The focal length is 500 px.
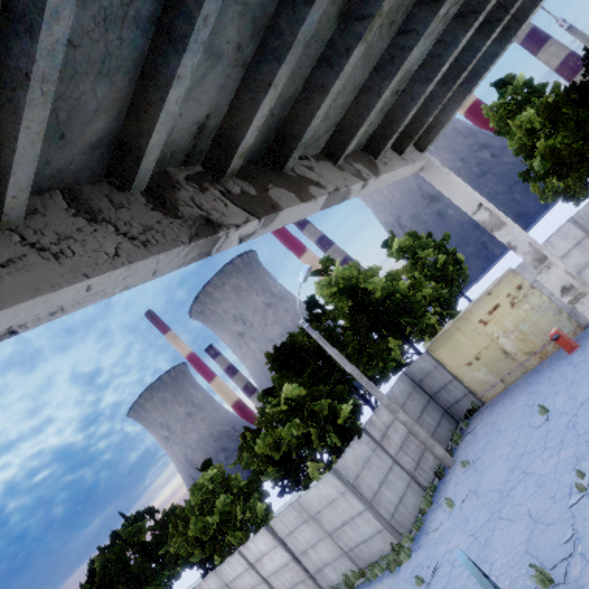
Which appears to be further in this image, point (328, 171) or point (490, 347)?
point (490, 347)

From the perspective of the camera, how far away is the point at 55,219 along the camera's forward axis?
3217mm

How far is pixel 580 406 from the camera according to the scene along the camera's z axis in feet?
52.3

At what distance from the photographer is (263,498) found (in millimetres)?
31795

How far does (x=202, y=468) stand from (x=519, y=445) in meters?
16.7

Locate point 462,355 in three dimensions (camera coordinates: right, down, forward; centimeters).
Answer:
(802, 292, 2426)

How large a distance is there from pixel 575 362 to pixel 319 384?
10.6 meters

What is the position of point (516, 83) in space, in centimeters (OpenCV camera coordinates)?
(1361, -1302, 3129)

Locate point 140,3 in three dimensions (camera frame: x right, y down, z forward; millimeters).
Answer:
(-941, -1766, 3002)

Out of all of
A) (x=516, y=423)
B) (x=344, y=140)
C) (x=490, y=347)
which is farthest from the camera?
(x=490, y=347)

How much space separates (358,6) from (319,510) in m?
19.3

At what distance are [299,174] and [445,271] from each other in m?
33.2

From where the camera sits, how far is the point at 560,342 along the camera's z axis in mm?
20311

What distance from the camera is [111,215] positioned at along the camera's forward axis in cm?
354

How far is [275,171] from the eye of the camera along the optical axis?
5471mm

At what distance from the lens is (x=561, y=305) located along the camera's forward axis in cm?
2138

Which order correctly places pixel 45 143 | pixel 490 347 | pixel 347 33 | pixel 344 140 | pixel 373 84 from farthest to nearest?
pixel 490 347 → pixel 344 140 → pixel 373 84 → pixel 347 33 → pixel 45 143

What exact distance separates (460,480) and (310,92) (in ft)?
58.7

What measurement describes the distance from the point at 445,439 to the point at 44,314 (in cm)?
2383

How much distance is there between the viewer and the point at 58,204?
10.9ft

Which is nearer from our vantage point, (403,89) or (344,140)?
(344,140)

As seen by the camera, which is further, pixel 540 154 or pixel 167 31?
pixel 540 154

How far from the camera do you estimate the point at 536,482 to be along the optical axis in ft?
47.1
